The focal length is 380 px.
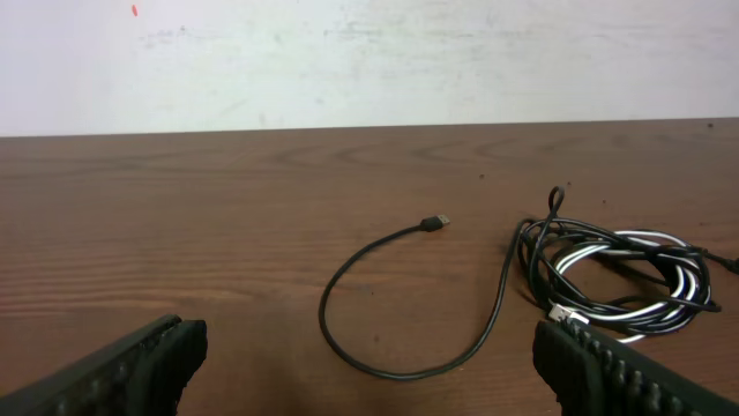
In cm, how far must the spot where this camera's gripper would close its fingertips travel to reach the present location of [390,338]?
19.8

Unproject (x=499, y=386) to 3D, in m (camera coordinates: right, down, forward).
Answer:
(0.086, 0.120, 0.251)

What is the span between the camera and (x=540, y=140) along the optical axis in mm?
584

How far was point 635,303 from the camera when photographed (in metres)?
0.312

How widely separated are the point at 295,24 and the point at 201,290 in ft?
1.254

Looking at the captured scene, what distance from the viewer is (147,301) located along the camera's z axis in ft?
1.008

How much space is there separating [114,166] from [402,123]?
42.3cm

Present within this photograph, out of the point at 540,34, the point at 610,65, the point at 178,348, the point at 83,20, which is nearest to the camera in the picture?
the point at 178,348

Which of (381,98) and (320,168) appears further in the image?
(381,98)

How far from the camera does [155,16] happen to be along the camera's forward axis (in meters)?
0.480

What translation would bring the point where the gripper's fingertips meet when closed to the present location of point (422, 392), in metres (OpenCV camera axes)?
(0.034, 0.088, 0.152)

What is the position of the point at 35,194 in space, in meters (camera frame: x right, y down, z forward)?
(-0.397, -0.016, 0.436)

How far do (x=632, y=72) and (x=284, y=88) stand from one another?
59.2cm

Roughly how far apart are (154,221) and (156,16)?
0.912 feet

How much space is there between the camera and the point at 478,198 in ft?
1.457

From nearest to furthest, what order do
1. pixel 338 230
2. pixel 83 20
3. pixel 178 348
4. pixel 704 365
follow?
pixel 178 348, pixel 704 365, pixel 338 230, pixel 83 20

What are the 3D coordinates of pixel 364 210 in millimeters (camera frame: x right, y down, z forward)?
(-9, 3, 420)

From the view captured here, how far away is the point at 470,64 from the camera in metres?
0.587

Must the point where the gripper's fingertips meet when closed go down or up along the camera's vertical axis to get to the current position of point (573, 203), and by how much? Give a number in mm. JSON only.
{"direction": "up", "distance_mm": 39}

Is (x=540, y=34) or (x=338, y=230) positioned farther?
(x=540, y=34)

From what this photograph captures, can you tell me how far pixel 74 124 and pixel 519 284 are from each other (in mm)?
618

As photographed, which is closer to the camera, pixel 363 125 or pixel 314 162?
pixel 314 162

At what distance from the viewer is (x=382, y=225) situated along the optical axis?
39.6 cm

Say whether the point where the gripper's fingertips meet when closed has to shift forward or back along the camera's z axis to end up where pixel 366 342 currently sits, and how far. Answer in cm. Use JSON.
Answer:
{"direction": "forward", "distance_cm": 18.3}

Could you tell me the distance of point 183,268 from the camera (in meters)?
0.339

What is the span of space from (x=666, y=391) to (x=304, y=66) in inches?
22.10

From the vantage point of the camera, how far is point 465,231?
39.0 cm
